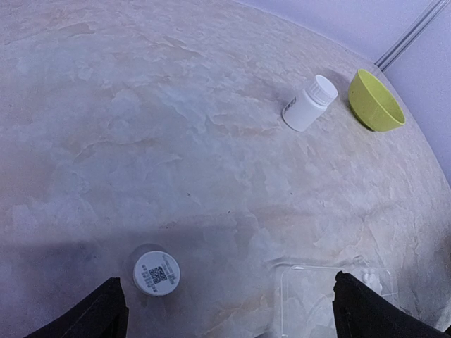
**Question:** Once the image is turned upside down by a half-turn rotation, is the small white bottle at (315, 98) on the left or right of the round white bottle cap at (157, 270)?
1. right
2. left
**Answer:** 2. left

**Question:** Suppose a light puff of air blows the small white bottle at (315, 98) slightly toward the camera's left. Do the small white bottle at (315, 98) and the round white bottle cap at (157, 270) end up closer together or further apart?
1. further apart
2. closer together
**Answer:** 2. closer together

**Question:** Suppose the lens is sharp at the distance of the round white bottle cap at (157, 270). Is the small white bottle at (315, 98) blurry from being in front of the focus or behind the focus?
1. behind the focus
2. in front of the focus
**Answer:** 1. behind the focus

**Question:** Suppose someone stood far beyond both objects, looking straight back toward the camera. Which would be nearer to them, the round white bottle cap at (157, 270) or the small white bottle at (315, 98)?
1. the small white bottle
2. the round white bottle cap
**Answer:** 1. the small white bottle

